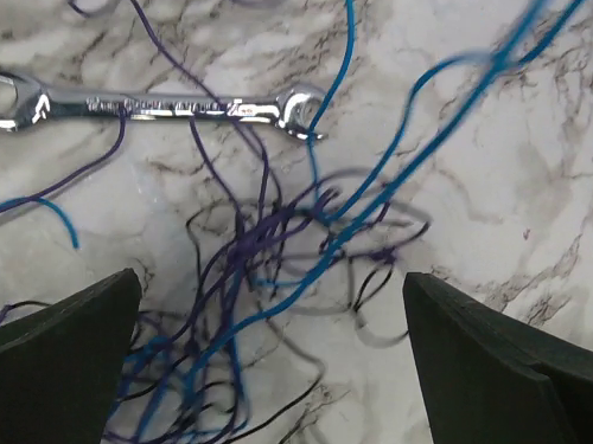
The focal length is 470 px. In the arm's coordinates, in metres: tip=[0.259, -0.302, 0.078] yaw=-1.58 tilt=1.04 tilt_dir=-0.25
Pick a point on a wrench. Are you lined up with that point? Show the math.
Wrench: at (42, 102)
Going straight down, the gripper lands at: (225, 284)
Offset right in the image ≈ -0.076 m
Offset up in the image ≈ 0.072 m
Image right, in the arm's axes = (cos(yaw), sin(yaw)) = (cos(-1.58), sin(-1.58)) = (-0.009, -1.000)
Image up, in the arm's axes = (-sin(yaw), cos(yaw)) = (1.000, -0.009)
Move = offset right * image right + offset up * image up = -0.076 * (-0.009, -1.000) + 0.072 * (1.000, -0.009) = (0.073, 0.075) m
New position = tip + move = (0.259, -0.302) + (0.073, 0.075) = (0.332, -0.227) m
Distance to move = sqrt(0.073^2 + 0.075^2) = 0.105 m
Lined up (within 0.02 m)? 0.105 >= 0.02, so no
